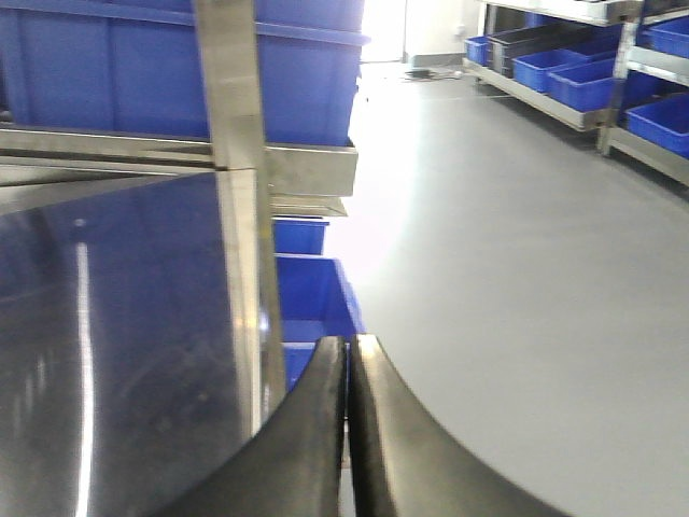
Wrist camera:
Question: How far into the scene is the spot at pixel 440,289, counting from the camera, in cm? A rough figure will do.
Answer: 182 centimetres

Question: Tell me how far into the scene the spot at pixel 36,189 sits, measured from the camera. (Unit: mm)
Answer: 629 millimetres

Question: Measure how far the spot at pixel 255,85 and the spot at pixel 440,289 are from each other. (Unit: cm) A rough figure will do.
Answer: 132 centimetres

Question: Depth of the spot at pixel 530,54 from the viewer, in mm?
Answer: 3693 millimetres

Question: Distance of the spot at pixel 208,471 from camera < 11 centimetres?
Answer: No

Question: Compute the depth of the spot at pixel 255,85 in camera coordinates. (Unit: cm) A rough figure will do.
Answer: 63 centimetres

